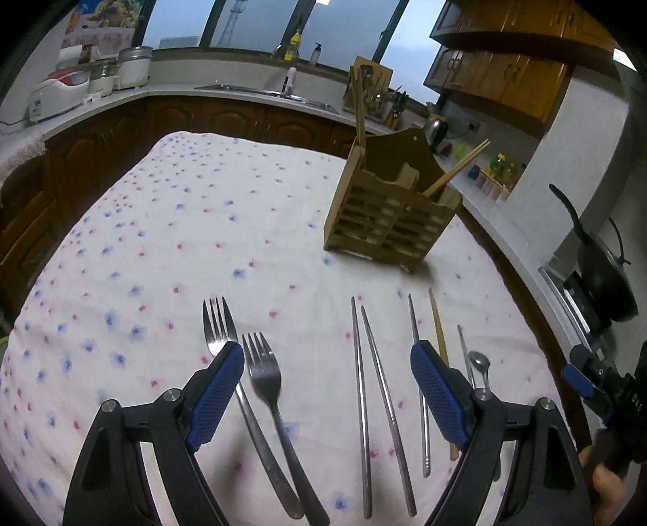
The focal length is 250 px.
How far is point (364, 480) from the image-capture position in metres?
0.14

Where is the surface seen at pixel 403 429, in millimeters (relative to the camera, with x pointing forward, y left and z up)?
(180, -69, -131)

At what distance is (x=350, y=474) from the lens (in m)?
0.14

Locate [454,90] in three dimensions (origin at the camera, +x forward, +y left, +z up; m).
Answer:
(1.171, -0.879, 1.257)

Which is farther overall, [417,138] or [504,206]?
[504,206]

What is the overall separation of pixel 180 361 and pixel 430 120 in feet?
5.84

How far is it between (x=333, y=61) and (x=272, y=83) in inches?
19.33

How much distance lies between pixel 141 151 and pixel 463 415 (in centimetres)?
177.1

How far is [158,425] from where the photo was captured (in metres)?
0.05

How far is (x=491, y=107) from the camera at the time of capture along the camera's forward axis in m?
0.98

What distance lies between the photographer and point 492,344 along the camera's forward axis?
11.38 inches

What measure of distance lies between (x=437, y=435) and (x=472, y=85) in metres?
1.72

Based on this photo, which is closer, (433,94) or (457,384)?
(457,384)

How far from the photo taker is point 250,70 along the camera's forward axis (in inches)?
51.76

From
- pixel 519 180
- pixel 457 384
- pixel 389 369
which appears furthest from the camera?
pixel 519 180

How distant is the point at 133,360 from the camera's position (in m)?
0.15

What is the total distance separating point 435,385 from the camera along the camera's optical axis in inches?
3.23

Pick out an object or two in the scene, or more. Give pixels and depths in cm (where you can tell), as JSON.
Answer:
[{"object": "spoon", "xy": [480, 364], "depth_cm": 25.5}, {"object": "wooden utensil holder", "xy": [388, 215]}, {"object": "floral tablecloth", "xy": [170, 243]}, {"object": "wooden chopstick", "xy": [439, 336]}, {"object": "black pan", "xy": [603, 275]}, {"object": "sink", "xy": [267, 92]}]
